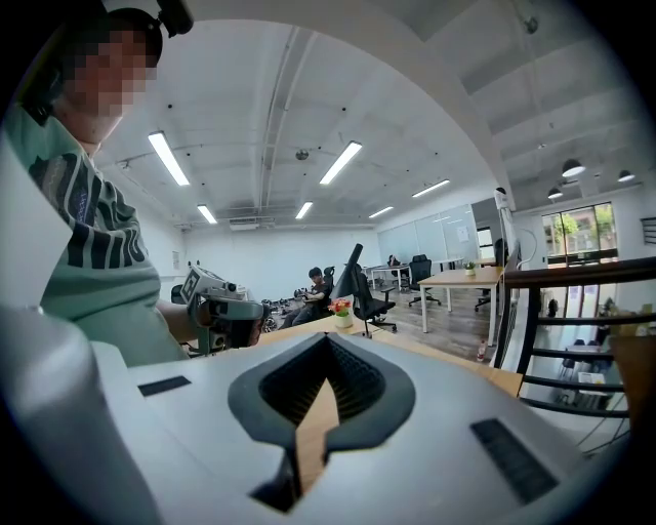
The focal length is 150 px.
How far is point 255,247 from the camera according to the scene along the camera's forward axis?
203.70 inches

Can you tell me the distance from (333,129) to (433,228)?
4.514 m

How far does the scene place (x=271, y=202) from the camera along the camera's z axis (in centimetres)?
494.9

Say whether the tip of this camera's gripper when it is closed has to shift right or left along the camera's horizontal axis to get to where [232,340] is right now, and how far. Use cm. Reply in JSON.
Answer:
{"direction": "left", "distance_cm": 16.6}

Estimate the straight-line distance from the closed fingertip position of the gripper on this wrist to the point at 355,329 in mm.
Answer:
932

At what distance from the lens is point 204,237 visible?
4.532 m

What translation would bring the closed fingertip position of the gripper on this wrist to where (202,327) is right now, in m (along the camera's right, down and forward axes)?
(-0.210, 0.065, 0.103)

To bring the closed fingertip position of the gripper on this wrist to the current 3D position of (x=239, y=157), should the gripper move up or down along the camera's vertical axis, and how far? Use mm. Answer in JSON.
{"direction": "up", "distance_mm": 2081}

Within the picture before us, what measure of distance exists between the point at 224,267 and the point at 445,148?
749.6 cm

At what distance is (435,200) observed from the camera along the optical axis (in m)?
4.558

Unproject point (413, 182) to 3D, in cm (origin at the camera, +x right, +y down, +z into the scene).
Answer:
(310.2, -281.6, 487.7)

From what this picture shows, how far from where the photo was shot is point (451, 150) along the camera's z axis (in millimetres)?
2904

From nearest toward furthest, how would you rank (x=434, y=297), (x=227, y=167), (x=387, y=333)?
1. (x=387, y=333)
2. (x=227, y=167)
3. (x=434, y=297)

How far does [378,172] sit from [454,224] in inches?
115.17

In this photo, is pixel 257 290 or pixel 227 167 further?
pixel 257 290

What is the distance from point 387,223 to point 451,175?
10.534 feet

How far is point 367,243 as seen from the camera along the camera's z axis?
6.799 metres

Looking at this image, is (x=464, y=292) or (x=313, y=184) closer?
(x=464, y=292)

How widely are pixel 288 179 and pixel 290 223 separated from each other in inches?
69.42

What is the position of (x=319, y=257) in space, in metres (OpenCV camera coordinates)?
(-0.362, -0.046, 5.972)

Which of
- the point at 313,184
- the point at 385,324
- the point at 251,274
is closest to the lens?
the point at 385,324

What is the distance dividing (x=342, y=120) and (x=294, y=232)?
4.137 m

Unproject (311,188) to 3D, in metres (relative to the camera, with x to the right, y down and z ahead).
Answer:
(-0.550, -2.232, 4.584)

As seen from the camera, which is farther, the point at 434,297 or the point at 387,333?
the point at 434,297

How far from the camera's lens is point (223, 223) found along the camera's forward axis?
15.842ft

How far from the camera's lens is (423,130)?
2.397m

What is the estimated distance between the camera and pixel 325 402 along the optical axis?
39.4 cm
